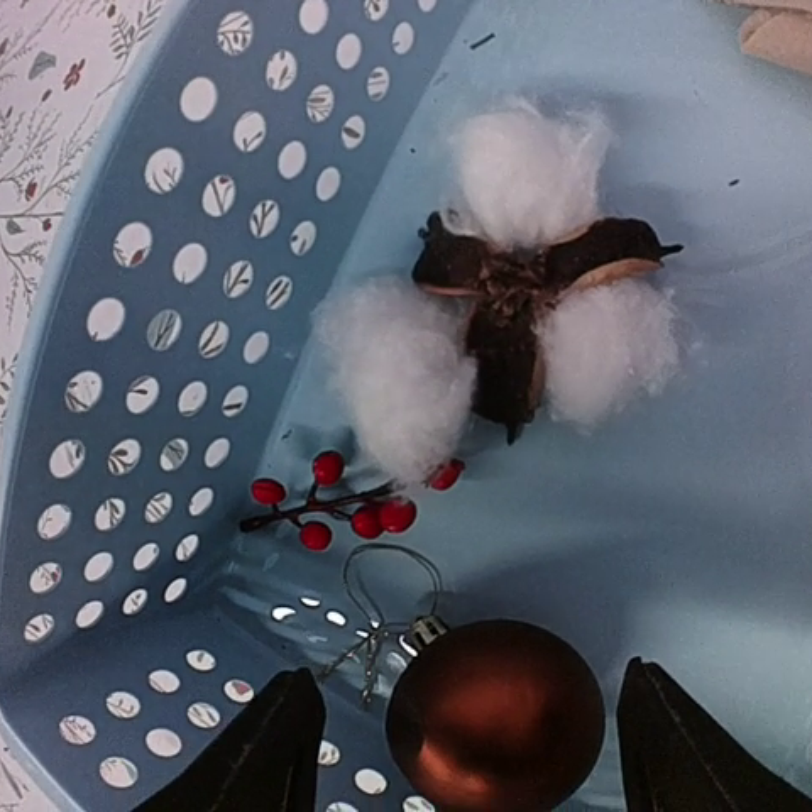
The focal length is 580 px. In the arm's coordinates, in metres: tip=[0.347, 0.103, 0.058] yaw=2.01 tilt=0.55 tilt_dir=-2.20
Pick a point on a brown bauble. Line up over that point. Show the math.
Brown bauble: at (496, 709)
Spot straight below the gripper: (483, 671)
Offset right in the picture: about 0.003 m
Offset up in the picture: about -0.007 m
Picture right, in the arm's axes = (cos(yaw), sin(yaw)) = (cos(2.01), sin(2.01)) = (-0.425, 0.905)
Picture up, in the arm's axes = (-sin(yaw), cos(yaw)) = (-0.905, -0.425)
Move = offset right * picture right + offset up * picture up = 0.003 * (-0.425, 0.905) + (-0.007) * (-0.905, -0.425) = (0.005, 0.006) m
New position = tip + move = (0.347, 0.103) + (0.005, 0.006) = (0.352, 0.109) m
Length of the move = sqrt(0.005^2 + 0.006^2) = 0.008 m
Lined up before moving (within 0.02 m)? 0.008 < 0.02, so yes
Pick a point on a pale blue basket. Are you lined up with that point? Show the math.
Pale blue basket: at (274, 142)
Spot straight below the gripper: (483, 671)
Offset right in the picture: about -0.041 m
Offset up in the picture: about 0.110 m
Picture right, in the arm's axes = (cos(yaw), sin(yaw)) = (cos(2.01), sin(2.01)) = (-0.425, 0.905)
Picture up, in the arm's axes = (-sin(yaw), cos(yaw)) = (-0.905, -0.425)
Move = offset right * picture right + offset up * picture up = -0.041 * (-0.425, 0.905) + 0.110 * (-0.905, -0.425) = (-0.082, -0.084) m
New position = tip + move = (0.347, 0.103) + (-0.082, -0.084) = (0.265, 0.019) m
Length of the move = sqrt((-0.082)^2 + (-0.084)^2) = 0.117 m
Lined up (within 0.02 m)? 0.117 >= 0.02, so no
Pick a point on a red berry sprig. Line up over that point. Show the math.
Red berry sprig: at (383, 511)
Spot straight below the gripper: (483, 671)
Offset right in the picture: about -0.034 m
Offset up in the picture: about 0.027 m
Picture right, in the arm's axes = (cos(yaw), sin(yaw)) = (cos(2.01), sin(2.01)) = (-0.425, 0.905)
Picture up, in the arm's axes = (-sin(yaw), cos(yaw)) = (-0.905, -0.425)
Move = offset right * picture right + offset up * picture up = -0.034 * (-0.425, 0.905) + 0.027 * (-0.905, -0.425) = (-0.010, -0.042) m
New position = tip + move = (0.347, 0.103) + (-0.010, -0.042) = (0.337, 0.061) m
Length of the move = sqrt((-0.010)^2 + (-0.042)^2) = 0.043 m
Lined up before moving (within 0.02 m)? 0.043 >= 0.02, so no
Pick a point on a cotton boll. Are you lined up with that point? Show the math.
Cotton boll: at (391, 339)
Spot straight below the gripper: (483, 671)
Offset right in the picture: about -0.022 m
Offset up in the picture: about 0.067 m
Picture right, in the arm's axes = (cos(yaw), sin(yaw)) = (cos(2.01), sin(2.01)) = (-0.425, 0.905)
Picture up, in the arm's axes = (-sin(yaw), cos(yaw)) = (-0.905, -0.425)
Move = offset right * picture right + offset up * picture up = -0.022 * (-0.425, 0.905) + 0.067 * (-0.905, -0.425) = (-0.051, -0.048) m
New position = tip + move = (0.347, 0.103) + (-0.051, -0.048) = (0.296, 0.055) m
Length of the move = sqrt((-0.051)^2 + (-0.048)^2) = 0.070 m
Lined up (within 0.02 m)? 0.070 >= 0.02, so no
